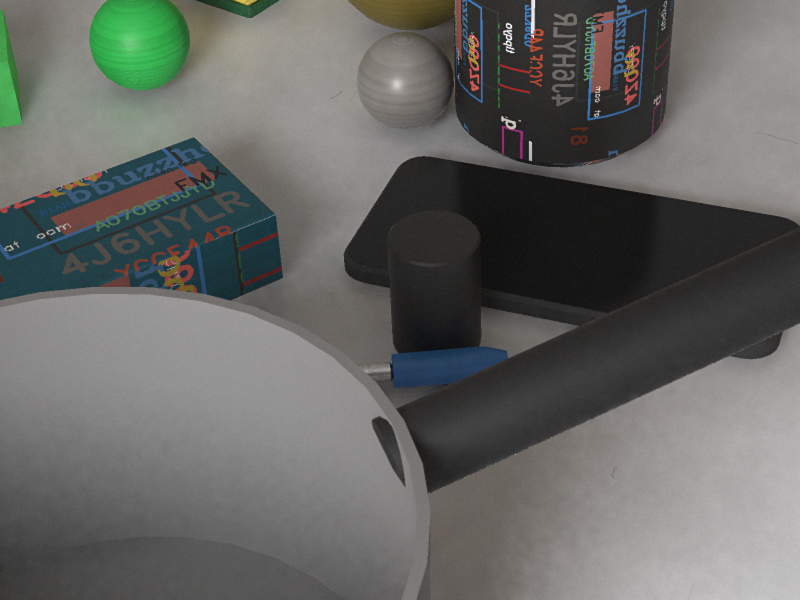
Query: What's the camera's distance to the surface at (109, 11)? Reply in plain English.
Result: Seen from the camera, the surface at (109, 11) lies at a depth of 633 millimeters.
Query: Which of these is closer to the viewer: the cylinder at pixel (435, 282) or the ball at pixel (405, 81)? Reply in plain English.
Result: In the comparison between the cylinder at pixel (435, 282) and the ball at pixel (405, 81), the closer to the camera is the cylinder.
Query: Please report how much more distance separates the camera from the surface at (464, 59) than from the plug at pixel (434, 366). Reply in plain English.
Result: In this image, the surface at (464, 59) is behind the plug at pixel (434, 366) by roughly 96 millimeters.
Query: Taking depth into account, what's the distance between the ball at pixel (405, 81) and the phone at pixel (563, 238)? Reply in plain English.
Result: Measured point to point, the ball at pixel (405, 81) and the phone at pixel (563, 238) are 98 millimeters apart.
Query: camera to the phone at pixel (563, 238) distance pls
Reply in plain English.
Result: The distance from the camera to the phone at pixel (563, 238) is 550 millimeters.
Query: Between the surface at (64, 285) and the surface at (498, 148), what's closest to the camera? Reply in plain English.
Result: Between the surface at (64, 285) and the surface at (498, 148), the one closer to the camera is the surface at (64, 285).
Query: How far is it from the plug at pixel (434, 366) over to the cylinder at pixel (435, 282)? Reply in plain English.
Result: The real-world distance between the plug at pixel (434, 366) and the cylinder at pixel (435, 282) is approximately 29 millimeters.
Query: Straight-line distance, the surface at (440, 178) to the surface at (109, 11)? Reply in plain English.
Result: The real-world distance between the surface at (440, 178) and the surface at (109, 11) is approximately 164 millimeters.
